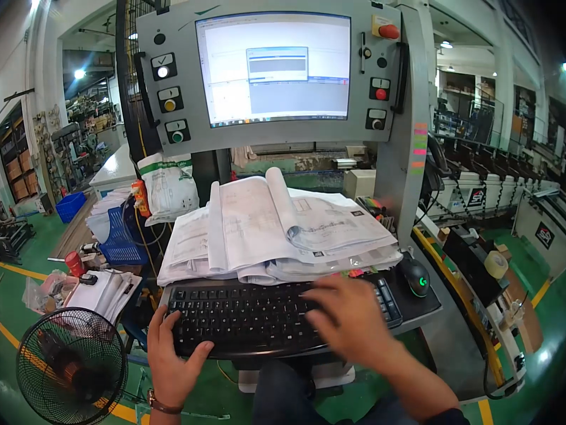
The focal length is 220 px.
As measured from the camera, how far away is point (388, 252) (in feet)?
1.435

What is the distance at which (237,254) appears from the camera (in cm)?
38.2

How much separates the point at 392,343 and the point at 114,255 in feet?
3.874

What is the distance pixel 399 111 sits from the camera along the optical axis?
472 millimetres

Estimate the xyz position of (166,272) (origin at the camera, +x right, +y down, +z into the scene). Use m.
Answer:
(-0.260, 0.136, 0.426)

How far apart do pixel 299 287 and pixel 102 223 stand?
86.8 cm

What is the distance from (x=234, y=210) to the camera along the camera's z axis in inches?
19.34

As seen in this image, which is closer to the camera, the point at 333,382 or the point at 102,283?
the point at 102,283

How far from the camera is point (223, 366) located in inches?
43.35

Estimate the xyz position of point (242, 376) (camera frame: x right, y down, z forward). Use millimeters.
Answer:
(-210, 924, 954)

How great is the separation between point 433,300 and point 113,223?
3.790 ft

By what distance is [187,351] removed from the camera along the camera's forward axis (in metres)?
0.280

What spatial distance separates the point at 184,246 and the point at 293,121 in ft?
1.308

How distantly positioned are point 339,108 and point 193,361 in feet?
1.996

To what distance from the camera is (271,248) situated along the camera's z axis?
1.284ft

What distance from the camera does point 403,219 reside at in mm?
536

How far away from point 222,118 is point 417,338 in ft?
5.440

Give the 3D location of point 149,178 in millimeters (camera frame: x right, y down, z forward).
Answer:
(-465, -120, 652)

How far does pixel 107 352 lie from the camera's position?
1.458ft
